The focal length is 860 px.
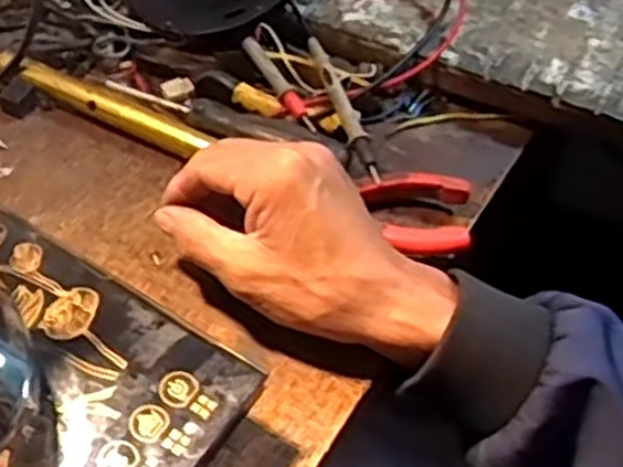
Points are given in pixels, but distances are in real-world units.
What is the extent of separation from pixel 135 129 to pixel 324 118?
11.6 cm

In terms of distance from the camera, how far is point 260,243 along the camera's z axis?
41.0cm

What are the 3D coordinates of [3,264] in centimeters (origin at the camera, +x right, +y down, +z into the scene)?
(-14.8, 1.6, 40.4)

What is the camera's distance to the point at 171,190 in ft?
1.442

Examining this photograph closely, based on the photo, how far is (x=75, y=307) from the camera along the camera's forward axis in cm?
39.1

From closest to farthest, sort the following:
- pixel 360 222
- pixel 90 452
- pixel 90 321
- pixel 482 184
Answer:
pixel 90 452 → pixel 90 321 → pixel 360 222 → pixel 482 184

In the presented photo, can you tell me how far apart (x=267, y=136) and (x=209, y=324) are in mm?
121

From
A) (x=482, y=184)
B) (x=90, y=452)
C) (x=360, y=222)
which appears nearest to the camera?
(x=90, y=452)

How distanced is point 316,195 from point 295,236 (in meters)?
0.021

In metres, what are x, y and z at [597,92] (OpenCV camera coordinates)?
(0.165, -0.083, 0.534)

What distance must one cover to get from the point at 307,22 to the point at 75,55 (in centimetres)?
15.8

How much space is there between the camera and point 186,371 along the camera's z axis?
0.373 metres

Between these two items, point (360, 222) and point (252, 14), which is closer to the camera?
point (360, 222)

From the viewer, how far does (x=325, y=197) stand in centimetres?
41.0

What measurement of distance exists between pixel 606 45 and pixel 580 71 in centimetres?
3.3

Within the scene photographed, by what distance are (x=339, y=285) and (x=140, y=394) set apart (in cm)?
10.3

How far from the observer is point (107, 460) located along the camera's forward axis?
34.5 cm

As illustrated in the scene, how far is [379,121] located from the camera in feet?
1.820

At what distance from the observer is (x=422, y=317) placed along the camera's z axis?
41.1 centimetres

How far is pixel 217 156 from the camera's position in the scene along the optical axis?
423 mm

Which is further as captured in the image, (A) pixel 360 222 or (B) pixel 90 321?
(A) pixel 360 222

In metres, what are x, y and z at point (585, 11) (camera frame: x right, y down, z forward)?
(0.176, -0.145, 0.587)
